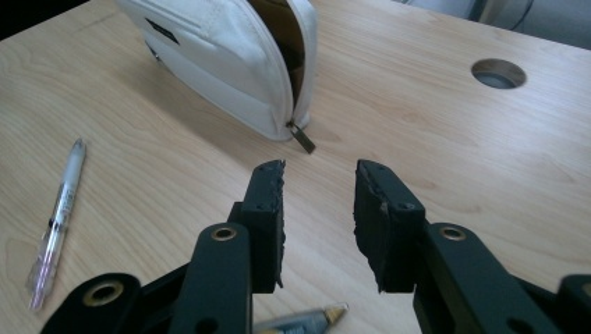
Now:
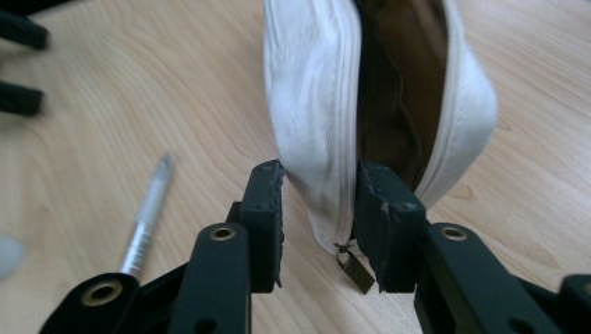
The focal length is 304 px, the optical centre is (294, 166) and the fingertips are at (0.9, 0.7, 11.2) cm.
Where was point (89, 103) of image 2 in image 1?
[5, 124]
